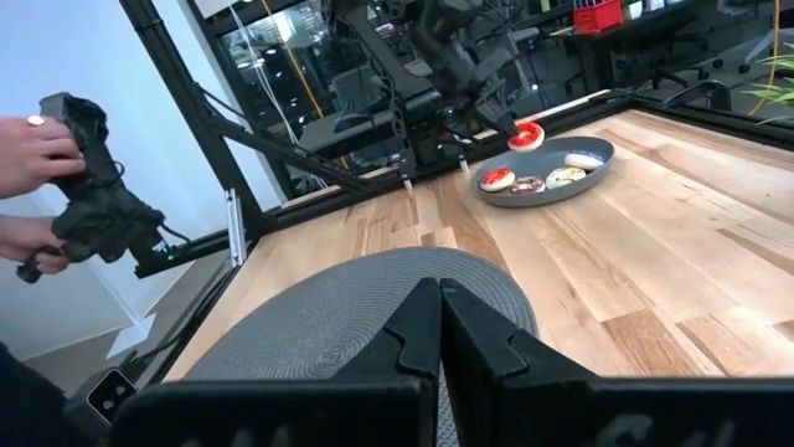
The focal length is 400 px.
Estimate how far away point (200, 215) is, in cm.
318.9
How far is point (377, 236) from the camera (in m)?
0.59
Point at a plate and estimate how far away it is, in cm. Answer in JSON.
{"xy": [539, 162], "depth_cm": 61.7}
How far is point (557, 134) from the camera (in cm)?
72.9
